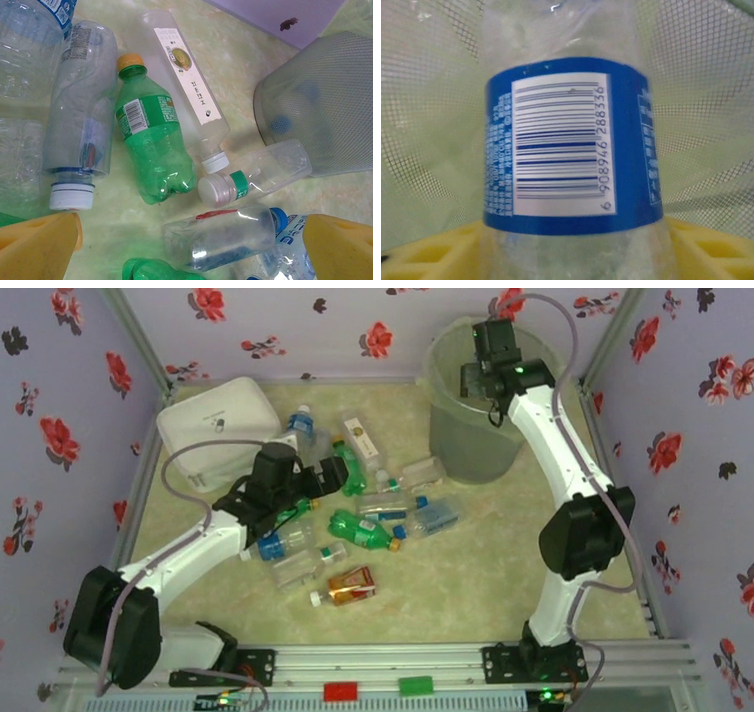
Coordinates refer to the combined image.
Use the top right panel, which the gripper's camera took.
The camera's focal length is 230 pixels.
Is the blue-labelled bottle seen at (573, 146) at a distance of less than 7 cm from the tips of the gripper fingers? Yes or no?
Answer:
Yes
